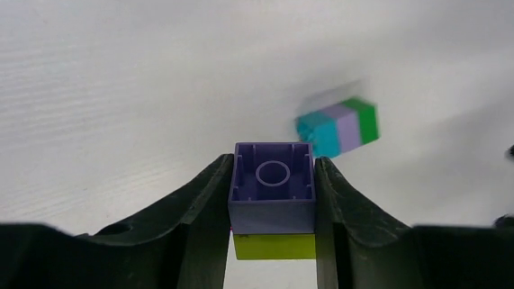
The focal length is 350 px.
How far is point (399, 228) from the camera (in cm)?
7.6
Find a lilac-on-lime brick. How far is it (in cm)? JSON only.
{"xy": [273, 196], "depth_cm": 12.8}
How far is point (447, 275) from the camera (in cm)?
3.2
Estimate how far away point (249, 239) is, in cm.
13.3
